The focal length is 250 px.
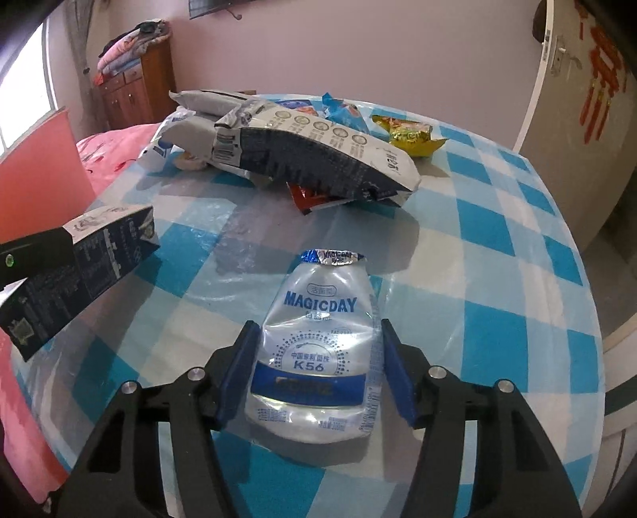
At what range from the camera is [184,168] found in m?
0.221

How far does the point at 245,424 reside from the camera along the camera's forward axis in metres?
0.096

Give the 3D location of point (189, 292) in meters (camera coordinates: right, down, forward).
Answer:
(-0.083, 0.018, 0.139)

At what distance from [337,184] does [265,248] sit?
0.063 meters

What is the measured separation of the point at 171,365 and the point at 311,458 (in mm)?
89

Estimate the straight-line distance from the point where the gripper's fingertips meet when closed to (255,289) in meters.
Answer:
0.047

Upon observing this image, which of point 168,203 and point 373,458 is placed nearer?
point 373,458

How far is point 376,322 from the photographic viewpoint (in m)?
0.108

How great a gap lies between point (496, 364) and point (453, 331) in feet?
0.123

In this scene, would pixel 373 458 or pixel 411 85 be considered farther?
pixel 411 85

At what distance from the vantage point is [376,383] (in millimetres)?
93

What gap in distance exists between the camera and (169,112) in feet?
4.724

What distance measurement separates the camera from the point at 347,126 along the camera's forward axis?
0.613 ft

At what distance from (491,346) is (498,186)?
208 millimetres

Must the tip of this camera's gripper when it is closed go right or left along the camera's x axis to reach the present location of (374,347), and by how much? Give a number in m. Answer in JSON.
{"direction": "right", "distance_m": 0.023}

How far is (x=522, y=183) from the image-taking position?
0.241m

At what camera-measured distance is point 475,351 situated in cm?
11.7

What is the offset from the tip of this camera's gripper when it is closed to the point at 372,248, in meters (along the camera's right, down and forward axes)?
(0.034, -0.047, 0.033)

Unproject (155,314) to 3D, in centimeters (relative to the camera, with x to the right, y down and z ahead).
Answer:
(-10.5, 3.2, 12.8)

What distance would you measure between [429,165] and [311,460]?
10.95 inches

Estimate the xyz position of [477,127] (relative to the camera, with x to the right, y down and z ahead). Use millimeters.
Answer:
(852, -740, 971)

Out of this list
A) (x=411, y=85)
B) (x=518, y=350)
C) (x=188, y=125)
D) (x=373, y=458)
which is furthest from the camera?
(x=411, y=85)

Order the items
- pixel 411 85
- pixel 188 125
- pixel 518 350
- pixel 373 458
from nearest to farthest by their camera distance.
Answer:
pixel 373 458, pixel 518 350, pixel 188 125, pixel 411 85

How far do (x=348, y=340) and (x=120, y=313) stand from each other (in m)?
0.153

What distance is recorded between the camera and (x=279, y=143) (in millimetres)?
128

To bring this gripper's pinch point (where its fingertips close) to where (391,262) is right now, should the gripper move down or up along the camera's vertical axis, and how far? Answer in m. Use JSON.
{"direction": "up", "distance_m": 0.038}
